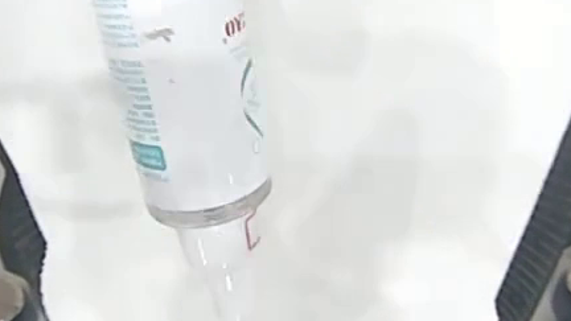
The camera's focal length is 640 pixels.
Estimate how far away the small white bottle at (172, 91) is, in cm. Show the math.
Actual span ≈ 4.0 cm
Endpoints: (119, 103), (258, 73)
Apparent span = √((258 − 119)² + (103 − 73)²) = 142 px
Depth = focal length × actual span ÷ apparent span = 640 × 4.0 ÷ 142 = 18.0 cm
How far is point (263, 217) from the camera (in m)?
0.225
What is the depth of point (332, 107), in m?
0.206
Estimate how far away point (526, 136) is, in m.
0.206
